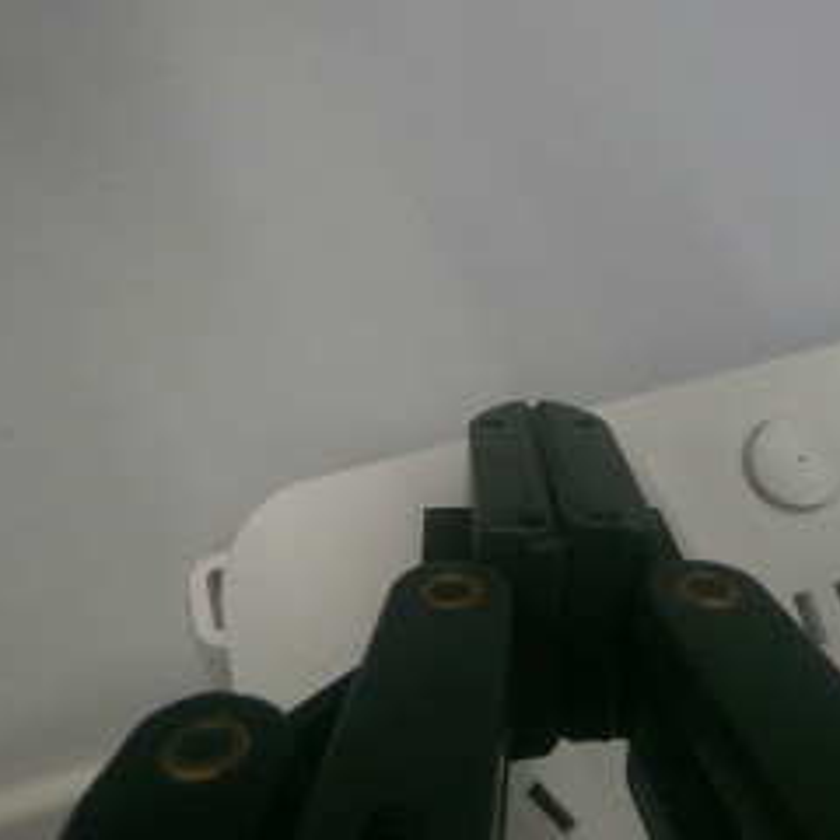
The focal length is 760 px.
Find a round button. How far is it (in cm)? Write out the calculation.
Pixel: (796, 463)
Endpoints: (747, 463), (838, 463)
Span in pixels = 838 - 747 = 91 px
Real span ≈ 1.4 cm
Distance = focal length · real span / span in pixels = 760 · 1.4 / 91 = 11.7 cm
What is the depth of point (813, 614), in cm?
11.0
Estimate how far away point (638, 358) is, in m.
0.156
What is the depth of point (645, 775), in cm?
7.1
